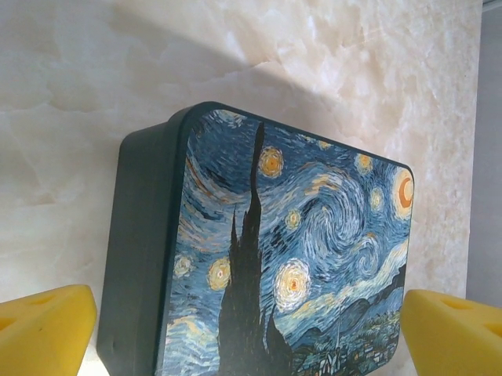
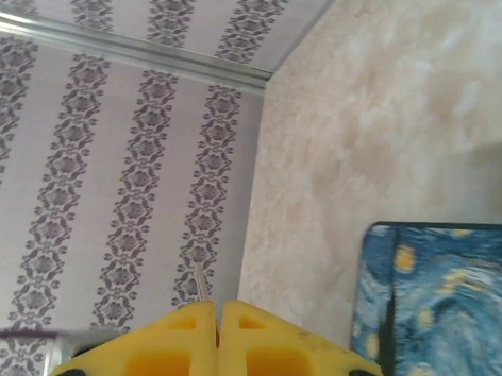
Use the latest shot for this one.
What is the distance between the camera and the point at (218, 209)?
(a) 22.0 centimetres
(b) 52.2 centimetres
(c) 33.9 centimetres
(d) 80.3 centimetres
d
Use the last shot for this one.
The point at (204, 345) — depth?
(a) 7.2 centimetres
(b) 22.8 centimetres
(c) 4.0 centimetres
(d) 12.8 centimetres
a
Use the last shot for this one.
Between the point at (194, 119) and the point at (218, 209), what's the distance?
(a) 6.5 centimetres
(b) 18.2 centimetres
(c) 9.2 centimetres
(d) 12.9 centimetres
b
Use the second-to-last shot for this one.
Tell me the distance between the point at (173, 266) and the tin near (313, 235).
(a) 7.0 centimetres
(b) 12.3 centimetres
a
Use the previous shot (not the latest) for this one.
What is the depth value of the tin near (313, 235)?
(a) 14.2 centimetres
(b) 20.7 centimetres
a
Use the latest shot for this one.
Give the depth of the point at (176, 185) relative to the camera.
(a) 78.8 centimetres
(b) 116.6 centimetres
a
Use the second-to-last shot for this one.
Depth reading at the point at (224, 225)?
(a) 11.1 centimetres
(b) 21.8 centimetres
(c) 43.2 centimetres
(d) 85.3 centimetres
a
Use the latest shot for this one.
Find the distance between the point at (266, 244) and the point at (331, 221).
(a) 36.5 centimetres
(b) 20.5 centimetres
b
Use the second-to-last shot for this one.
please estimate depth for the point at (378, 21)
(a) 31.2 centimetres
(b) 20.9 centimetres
a
